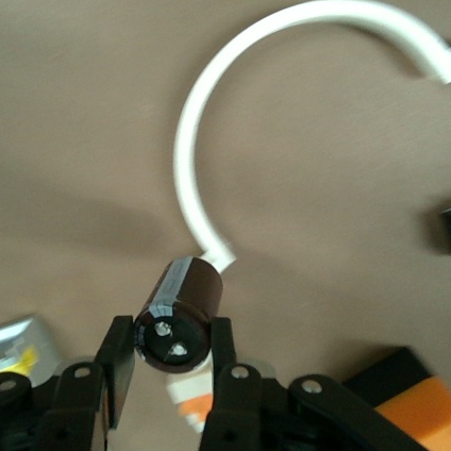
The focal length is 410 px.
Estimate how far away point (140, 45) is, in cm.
22.3
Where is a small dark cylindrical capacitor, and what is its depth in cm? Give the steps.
Location: (178, 313)
Endpoints: (144, 307), (209, 320)
Size in the image = √((209 − 144)² + (320 − 307)²) = 66 px
Real size ≈ 2.4 cm
Distance = focal length × real size ÷ size in the image = 410 × 2.4 ÷ 66 = 14.9 cm
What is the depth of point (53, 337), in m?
0.270
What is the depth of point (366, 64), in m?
0.222
